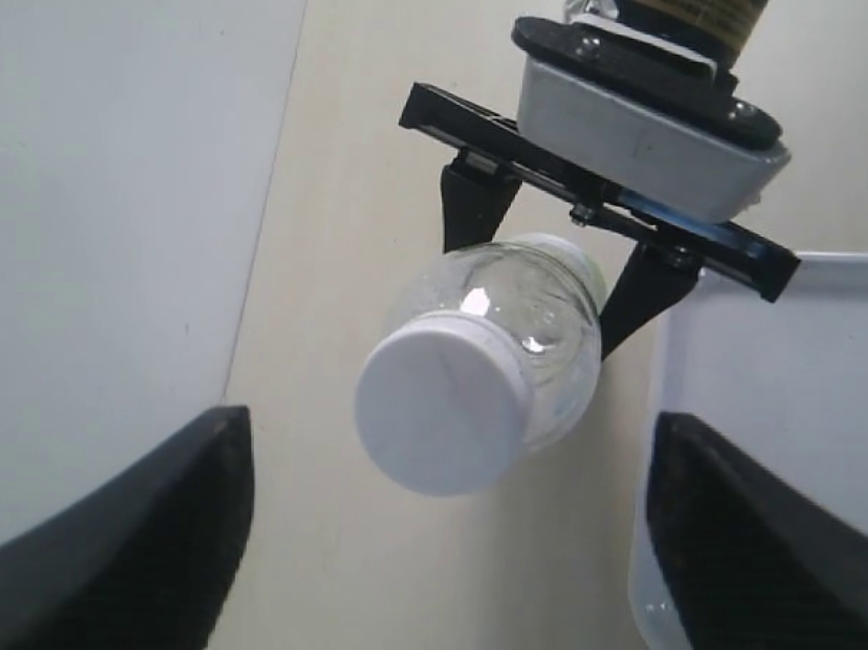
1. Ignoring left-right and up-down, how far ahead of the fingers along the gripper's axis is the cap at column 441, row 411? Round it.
3 centimeters.
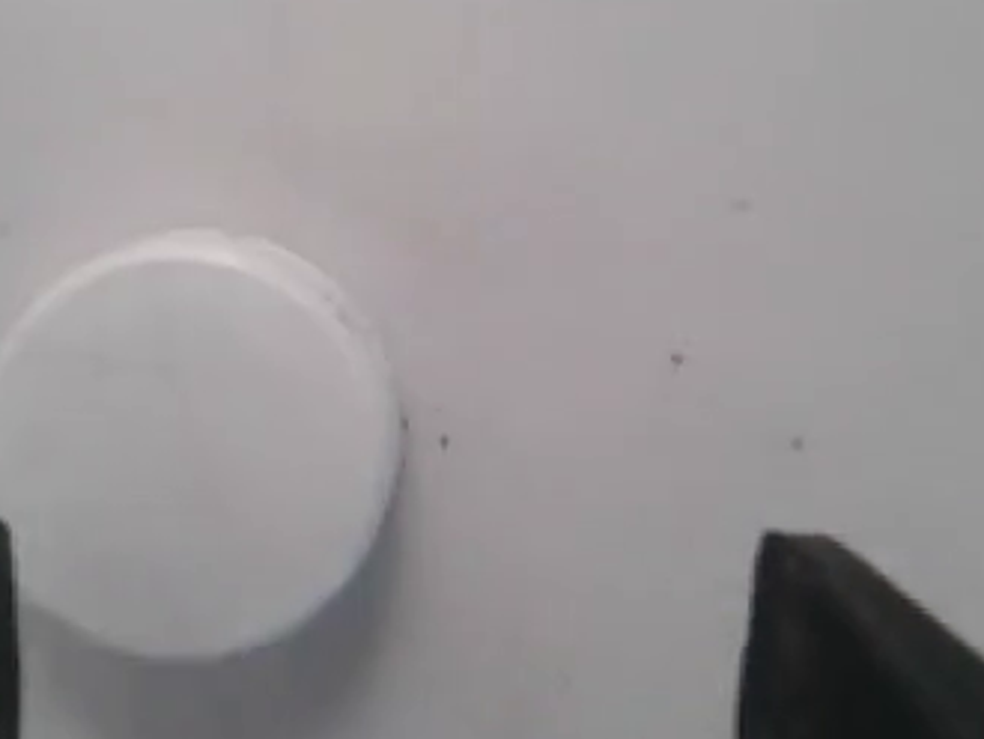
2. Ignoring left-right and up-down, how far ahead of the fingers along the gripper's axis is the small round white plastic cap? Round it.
3 centimeters.
